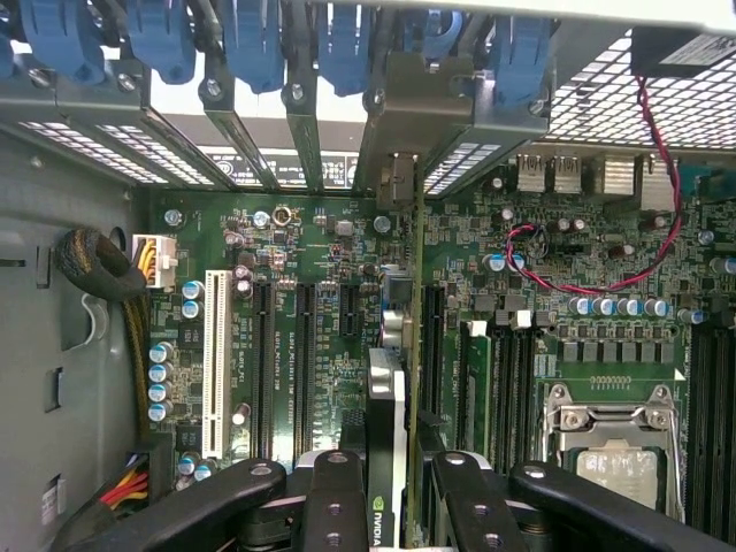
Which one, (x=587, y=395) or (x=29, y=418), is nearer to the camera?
(x=29, y=418)

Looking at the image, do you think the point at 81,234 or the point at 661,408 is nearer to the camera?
the point at 81,234

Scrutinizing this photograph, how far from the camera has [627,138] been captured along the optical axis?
0.185 m

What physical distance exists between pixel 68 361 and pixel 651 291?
0.268 meters

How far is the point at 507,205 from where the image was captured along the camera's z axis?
22.5cm

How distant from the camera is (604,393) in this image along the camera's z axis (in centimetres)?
23.1

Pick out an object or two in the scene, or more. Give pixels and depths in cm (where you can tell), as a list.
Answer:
- gpu (389, 391)
- red-black wire (581, 289)
- green motherboard (309, 240): 22.1 cm
- CPU socket (610, 442): 22.7 cm

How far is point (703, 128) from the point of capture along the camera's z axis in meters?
0.170

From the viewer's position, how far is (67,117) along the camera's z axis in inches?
4.58

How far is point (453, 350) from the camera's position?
22.6 centimetres

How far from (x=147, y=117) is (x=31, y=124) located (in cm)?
3.7

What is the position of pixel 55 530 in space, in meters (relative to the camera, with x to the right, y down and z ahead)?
(-0.110, 0.088, 0.158)

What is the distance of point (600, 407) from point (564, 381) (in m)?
0.023

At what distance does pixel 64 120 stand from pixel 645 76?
14.5 cm

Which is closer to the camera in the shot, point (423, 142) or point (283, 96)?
point (283, 96)

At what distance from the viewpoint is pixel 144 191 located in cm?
21.1

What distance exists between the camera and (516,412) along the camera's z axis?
22.7cm

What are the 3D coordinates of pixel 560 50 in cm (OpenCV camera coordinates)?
(4.9, -5.9, 11.4)
